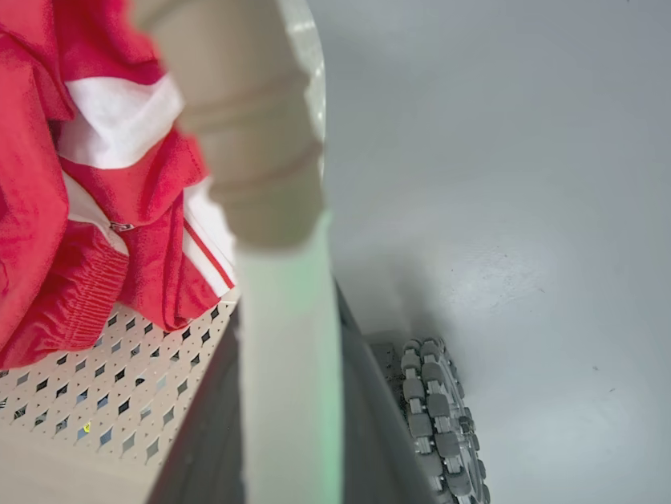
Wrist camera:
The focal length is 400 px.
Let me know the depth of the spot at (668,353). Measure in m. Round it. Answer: 0.49 metres
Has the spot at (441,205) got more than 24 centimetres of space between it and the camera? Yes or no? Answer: yes
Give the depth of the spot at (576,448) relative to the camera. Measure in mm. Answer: 552 millimetres
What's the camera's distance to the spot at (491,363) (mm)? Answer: 530 millimetres
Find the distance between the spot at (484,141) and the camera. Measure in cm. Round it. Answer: 42 centimetres
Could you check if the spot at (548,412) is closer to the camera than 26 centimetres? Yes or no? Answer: no
